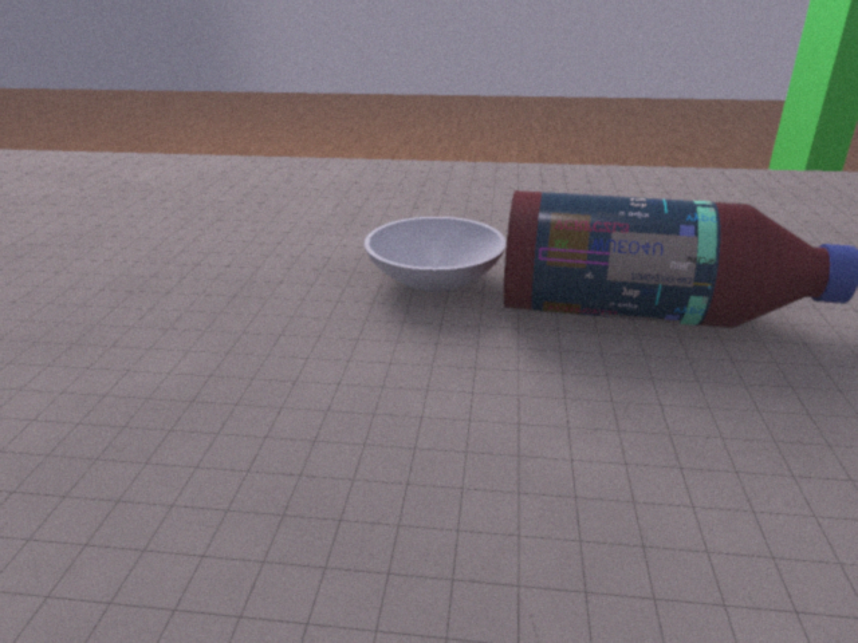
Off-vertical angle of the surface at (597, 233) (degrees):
42
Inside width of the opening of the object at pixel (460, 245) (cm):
8.0
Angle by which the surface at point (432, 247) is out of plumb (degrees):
50
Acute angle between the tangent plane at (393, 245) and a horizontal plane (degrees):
48
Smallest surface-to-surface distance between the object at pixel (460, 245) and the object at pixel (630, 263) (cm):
0.5
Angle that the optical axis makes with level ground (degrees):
29
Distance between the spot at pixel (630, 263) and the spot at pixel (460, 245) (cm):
13.1
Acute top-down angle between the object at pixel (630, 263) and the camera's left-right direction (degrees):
12
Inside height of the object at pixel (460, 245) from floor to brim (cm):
2.5
